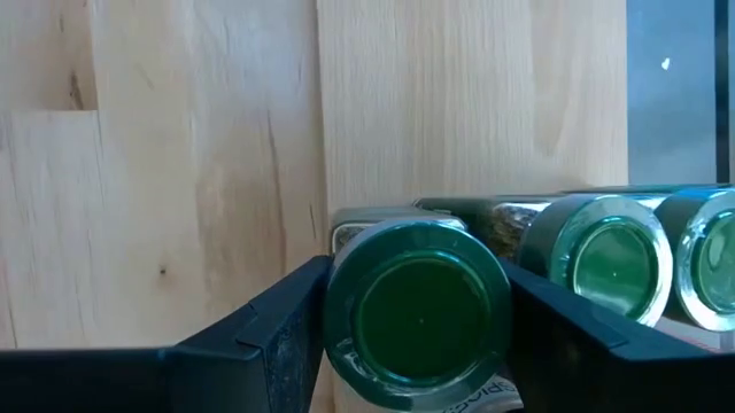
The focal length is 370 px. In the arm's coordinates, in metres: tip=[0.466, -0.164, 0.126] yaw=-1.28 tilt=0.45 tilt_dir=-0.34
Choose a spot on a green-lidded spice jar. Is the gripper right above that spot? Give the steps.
Green-lidded spice jar: at (416, 301)
Spot straight below the gripper: (410, 271)
Error right in the image ≈ -0.008 m
Error up in the image ≈ -0.002 m
Image right, in the arm's axes = (cos(yaw), sin(yaw)) = (cos(-1.28), sin(-1.28)) = (0.287, -0.958)
Image up, in the arm's axes = (-sin(yaw), cos(yaw)) = (0.958, 0.287)
Move = error right × image right + error up × image up = -0.008 × (0.287, -0.958) + (-0.002) × (0.958, 0.287) = (-0.004, 0.007) m
Target = tip + move = (0.466, -0.164) + (-0.004, 0.007) = (0.462, -0.157) m
Distance to move = √((-0.004)² + 0.007²) = 0.008 m
Lined up (within 0.02 m)? 0.008 < 0.02, so yes
